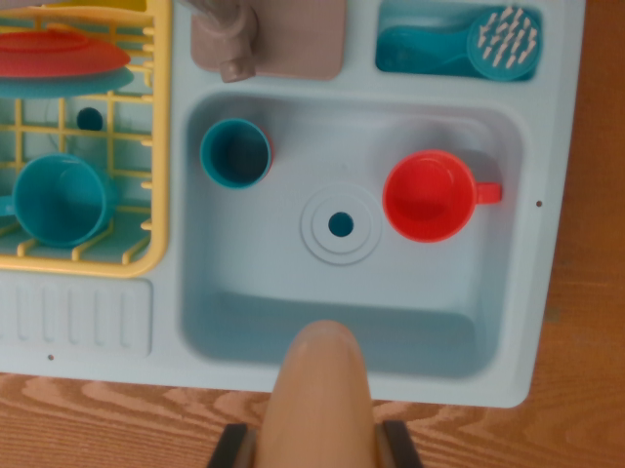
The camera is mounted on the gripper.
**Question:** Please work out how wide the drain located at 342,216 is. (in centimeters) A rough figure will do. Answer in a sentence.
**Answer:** Width-wise, the drain located at 342,216 comes in at 6 centimeters.

